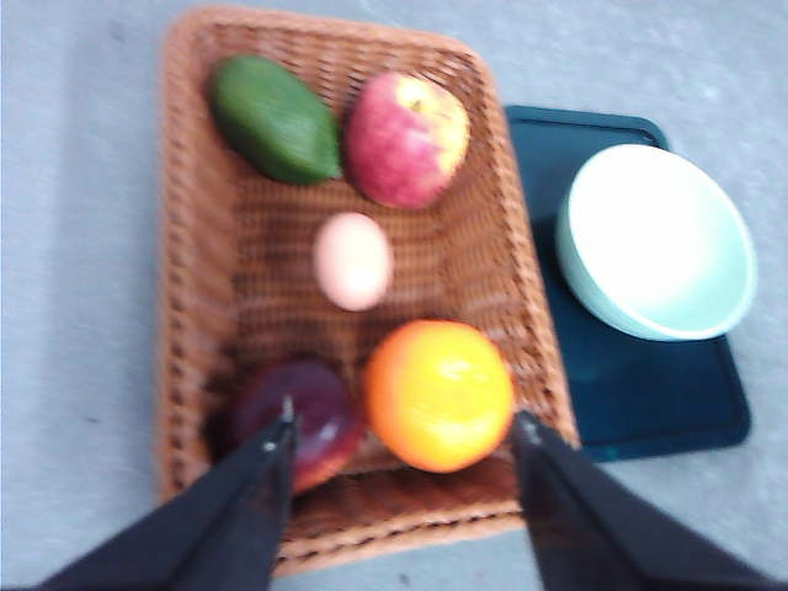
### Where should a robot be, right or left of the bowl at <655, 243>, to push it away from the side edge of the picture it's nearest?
right

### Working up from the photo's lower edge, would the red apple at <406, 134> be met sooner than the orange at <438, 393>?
no

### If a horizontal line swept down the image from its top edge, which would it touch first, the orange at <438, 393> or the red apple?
the red apple

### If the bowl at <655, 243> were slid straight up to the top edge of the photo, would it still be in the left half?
no

